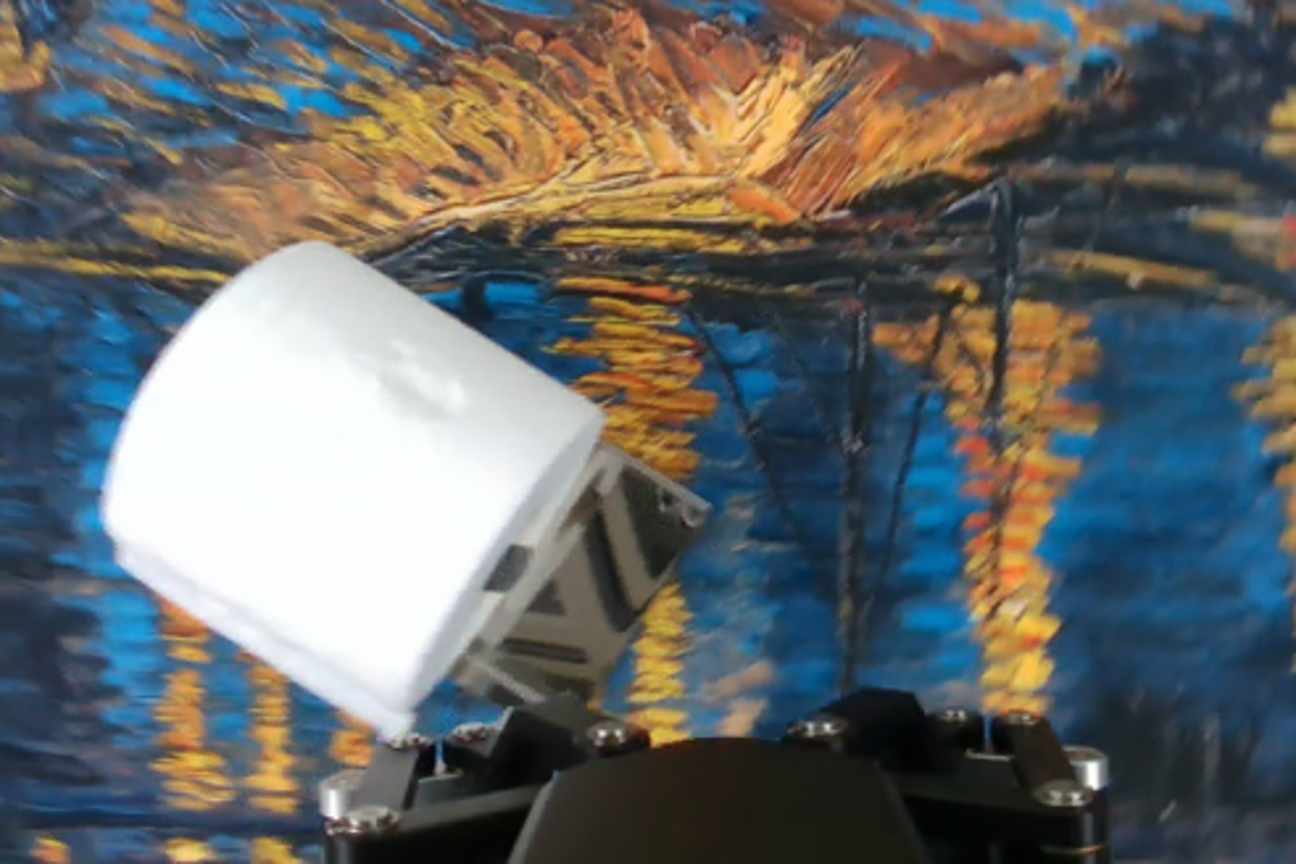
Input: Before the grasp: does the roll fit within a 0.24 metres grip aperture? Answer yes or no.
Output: yes
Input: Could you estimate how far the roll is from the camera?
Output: About 0.339 metres.
